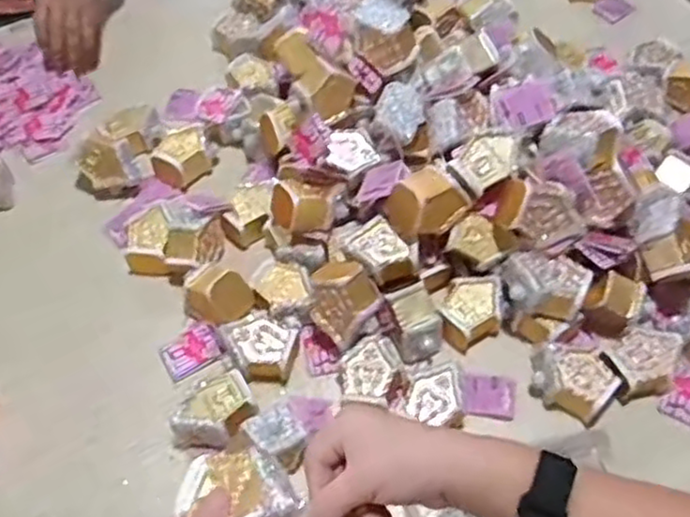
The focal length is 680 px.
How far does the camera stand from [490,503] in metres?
0.405

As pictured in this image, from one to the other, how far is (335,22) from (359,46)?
41 mm

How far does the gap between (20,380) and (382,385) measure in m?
0.400

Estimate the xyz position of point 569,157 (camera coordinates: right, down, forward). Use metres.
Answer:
(0.239, -0.107, 0.725)

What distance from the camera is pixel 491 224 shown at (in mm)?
743

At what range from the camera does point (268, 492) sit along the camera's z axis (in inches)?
16.91

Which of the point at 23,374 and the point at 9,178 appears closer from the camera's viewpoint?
the point at 23,374

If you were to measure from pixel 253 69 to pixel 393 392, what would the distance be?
19.86 inches

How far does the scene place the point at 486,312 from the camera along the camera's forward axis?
0.739 metres

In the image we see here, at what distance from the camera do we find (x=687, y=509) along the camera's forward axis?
0.385m

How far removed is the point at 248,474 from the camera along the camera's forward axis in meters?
0.444

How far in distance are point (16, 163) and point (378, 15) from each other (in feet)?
1.727

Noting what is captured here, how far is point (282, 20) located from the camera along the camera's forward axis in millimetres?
971

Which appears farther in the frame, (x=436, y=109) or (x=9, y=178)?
(x=9, y=178)

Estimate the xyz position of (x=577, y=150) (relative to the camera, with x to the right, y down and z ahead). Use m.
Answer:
(0.246, -0.115, 0.722)

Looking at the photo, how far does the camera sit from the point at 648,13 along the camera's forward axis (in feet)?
3.403

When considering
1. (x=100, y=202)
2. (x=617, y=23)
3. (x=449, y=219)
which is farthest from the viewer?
(x=617, y=23)

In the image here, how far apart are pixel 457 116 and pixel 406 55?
0.100 m

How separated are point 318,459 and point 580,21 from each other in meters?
0.897

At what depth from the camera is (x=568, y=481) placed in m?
0.398

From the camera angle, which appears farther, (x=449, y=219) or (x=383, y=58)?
(x=383, y=58)

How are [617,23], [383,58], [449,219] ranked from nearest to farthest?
[449,219] → [383,58] → [617,23]

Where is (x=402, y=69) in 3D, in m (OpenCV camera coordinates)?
(0.068, -0.223, 0.805)
